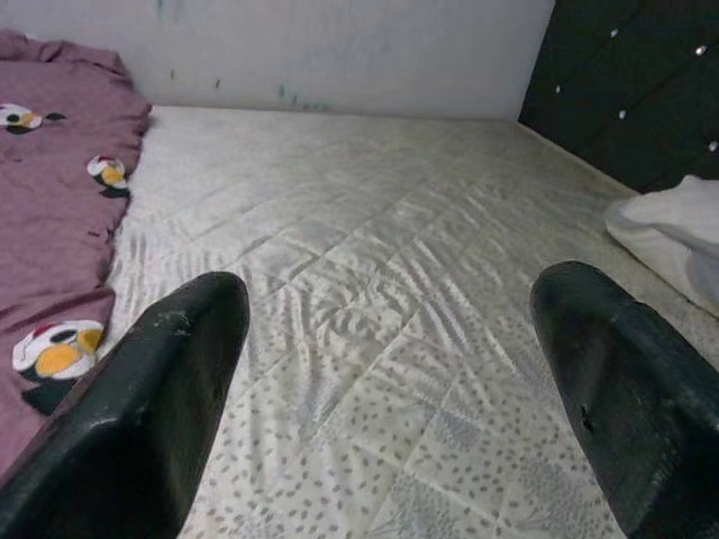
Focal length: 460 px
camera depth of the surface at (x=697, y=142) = 1.056 meters
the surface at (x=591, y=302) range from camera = 0.080 meters
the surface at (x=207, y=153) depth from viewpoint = 1.032 meters
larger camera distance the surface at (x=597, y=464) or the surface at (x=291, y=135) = The surface at (x=291, y=135)
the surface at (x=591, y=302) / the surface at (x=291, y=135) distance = 1.204 meters
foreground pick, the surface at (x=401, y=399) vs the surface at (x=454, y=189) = The surface at (x=401, y=399)
